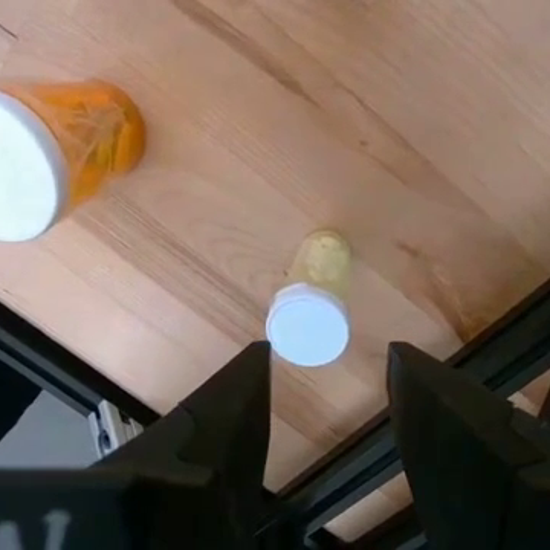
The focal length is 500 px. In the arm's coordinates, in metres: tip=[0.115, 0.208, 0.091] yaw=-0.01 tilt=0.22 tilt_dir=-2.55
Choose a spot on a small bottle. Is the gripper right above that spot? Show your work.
Small bottle: pixel (309, 313)
Spot straight below the gripper: (361, 208)
Error right in the image ≈ -0.011 m
Error up in the image ≈ -0.012 m
Image right, in the arm's axes = (cos(yaw), sin(yaw)) = (cos(-0.01), sin(-0.01)) = (1.000, -0.010)
Image up, in the arm's axes = (-sin(yaw), cos(yaw)) = (0.010, 1.000)
Move = error right × image right + error up × image up = -0.011 × (1.000, -0.010) + (-0.012) × (0.010, 1.000) = (-0.011, -0.012) m
Goal = tip + move = (0.115, 0.208) + (-0.011, -0.012) = (0.104, 0.196) m
Length of the move = √((-0.011)² + (-0.012)²) = 0.016 m
Lined up (within 0.02 m)? 0.016 < 0.02, so yes
